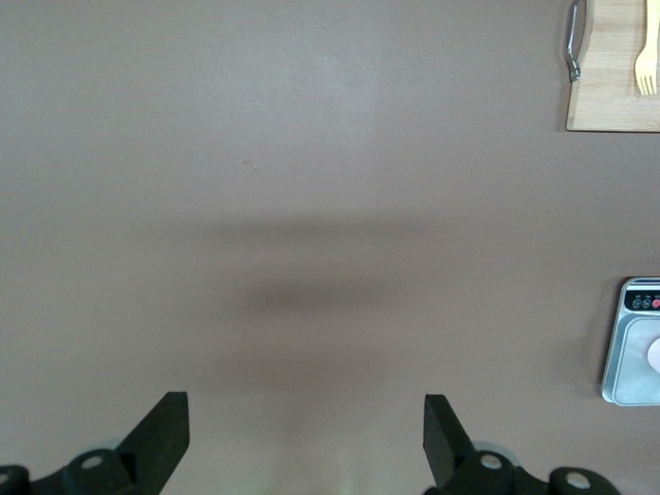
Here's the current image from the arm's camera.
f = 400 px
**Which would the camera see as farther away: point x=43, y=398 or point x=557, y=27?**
Point x=43, y=398

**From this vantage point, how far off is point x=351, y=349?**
59.0 cm

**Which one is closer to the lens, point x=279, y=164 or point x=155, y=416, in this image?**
Point x=155, y=416

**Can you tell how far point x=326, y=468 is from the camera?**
64.3 cm

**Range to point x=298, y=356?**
59.0 cm

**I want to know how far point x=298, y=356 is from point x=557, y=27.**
55.2 cm

